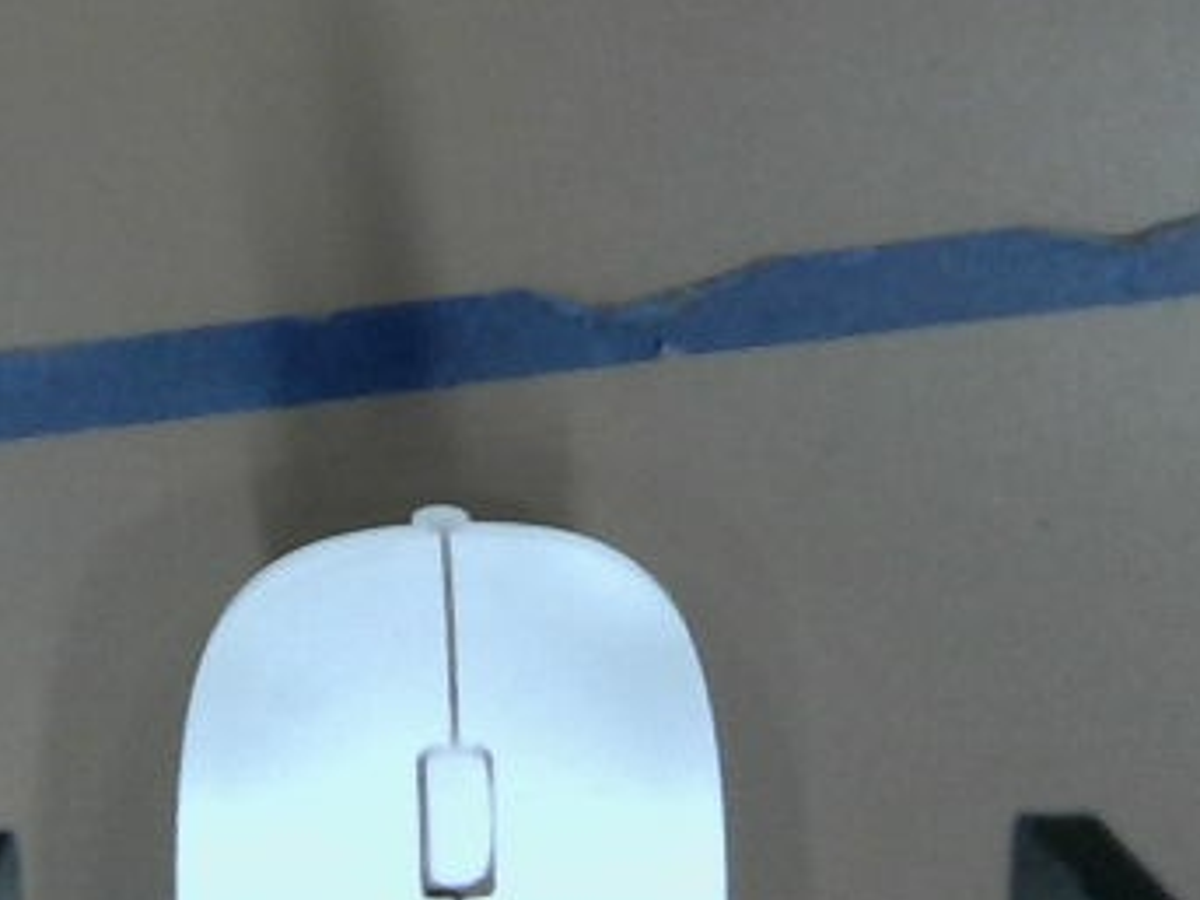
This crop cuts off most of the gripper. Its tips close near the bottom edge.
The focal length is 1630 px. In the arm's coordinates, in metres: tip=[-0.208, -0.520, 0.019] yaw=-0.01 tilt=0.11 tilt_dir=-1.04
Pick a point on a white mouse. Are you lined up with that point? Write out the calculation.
White mouse: pixel (453, 831)
Spot straight below the gripper: (499, 837)
Error right in the picture ≈ -0.005 m
Error up in the picture ≈ 0.001 m
Picture right, in the arm's axes = (cos(yaw), sin(yaw)) = (cos(-0.01), sin(-0.01)) = (1.000, -0.010)
Picture up, in the arm's axes = (-sin(yaw), cos(yaw)) = (0.010, 1.000)
Move = error right · picture right + error up · picture up = -0.005 · (1.000, -0.010) + 0.001 · (0.010, 1.000) = (-0.005, 0.001) m
Target = tip + move = (-0.208, -0.520) + (-0.005, 0.001) = (-0.213, -0.519) m
Length of the move = √((-0.005)² + 0.001²) = 0.005 m
Lined up (within 0.02 m)? 0.005 < 0.02, so yes
